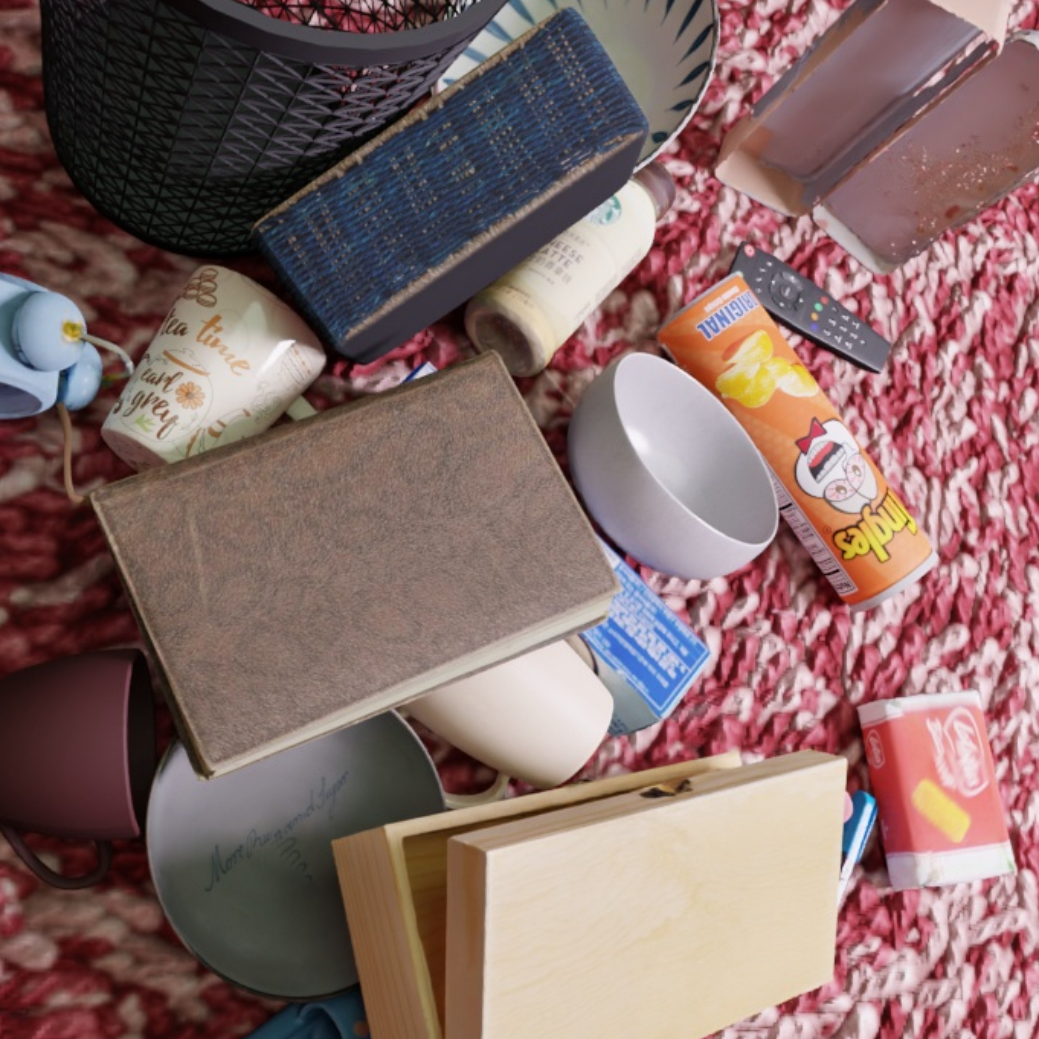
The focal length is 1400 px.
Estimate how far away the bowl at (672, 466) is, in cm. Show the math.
Edges: (591, 382), (744, 566)
Actual size: about 13.6 cm
Apparent size = sqrt((744 - 591)^2 + (566 - 382)^2) = 239 px
Depth = focal length * actual size / apparent size = 1400 * 13.6 / 239 = 79.7 cm
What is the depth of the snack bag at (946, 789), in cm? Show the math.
Edges: (918, 695), (955, 884)
Actual size: about 11.6 cm
Apparent size = sqrt((955 - 918)^2 + (884 - 695)^2) = 193 px
Depth = focal length * actual size / apparent size = 1400 * 11.6 / 193 = 84.1 cm
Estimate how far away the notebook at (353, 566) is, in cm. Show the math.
Edges: (146, 642), (568, 481)
Actual size: about 21.3 cm
Apparent size = sqrt((568 - 146)^2 + (642 - 481)^2) = 452 px
Depth = focal length * actual size / apparent size = 1400 * 21.3 / 452 = 66.0 cm
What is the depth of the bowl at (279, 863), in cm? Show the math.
Edges: (146, 812), (442, 812)
Actual size: about 14.2 cm
Apparent size = 442 - 146 = 296 px
Depth = focal length * actual size / apparent size = 1400 * 14.2 / 296 = 67.2 cm
